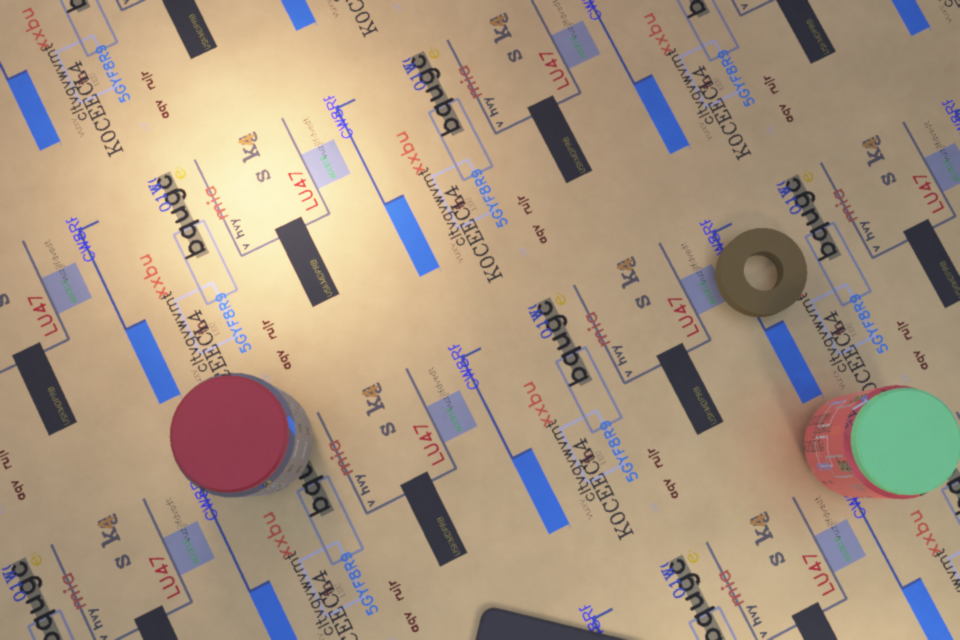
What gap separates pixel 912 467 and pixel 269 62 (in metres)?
0.59

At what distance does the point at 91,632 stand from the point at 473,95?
0.52 metres

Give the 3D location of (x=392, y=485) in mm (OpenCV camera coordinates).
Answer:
(-69, 131, 995)

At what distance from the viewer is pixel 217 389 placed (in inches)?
33.74

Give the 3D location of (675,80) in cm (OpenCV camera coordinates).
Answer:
(16.2, -19.9, 104.4)

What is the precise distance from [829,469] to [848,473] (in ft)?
0.13

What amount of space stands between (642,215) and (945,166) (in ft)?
0.84

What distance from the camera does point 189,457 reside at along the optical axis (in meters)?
0.85

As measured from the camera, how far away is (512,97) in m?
1.04

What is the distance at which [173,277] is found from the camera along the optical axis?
1011mm

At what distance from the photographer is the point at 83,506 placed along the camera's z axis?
98.6 centimetres

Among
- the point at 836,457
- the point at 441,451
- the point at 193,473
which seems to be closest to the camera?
the point at 193,473

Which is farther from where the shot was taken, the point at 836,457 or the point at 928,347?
the point at 928,347

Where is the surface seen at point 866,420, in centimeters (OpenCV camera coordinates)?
(27.2, 7.1, 88.7)

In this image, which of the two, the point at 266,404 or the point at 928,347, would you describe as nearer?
the point at 266,404

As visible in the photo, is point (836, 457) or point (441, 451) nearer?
point (836, 457)

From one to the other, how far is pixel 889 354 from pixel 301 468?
48.0 centimetres

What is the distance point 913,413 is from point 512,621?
33.9 cm

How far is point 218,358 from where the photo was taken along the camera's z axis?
1004 mm

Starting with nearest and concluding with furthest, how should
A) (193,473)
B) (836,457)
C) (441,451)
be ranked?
(193,473), (836,457), (441,451)

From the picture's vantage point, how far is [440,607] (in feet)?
3.23

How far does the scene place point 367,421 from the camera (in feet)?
3.28

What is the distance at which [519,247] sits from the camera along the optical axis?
102.3 centimetres
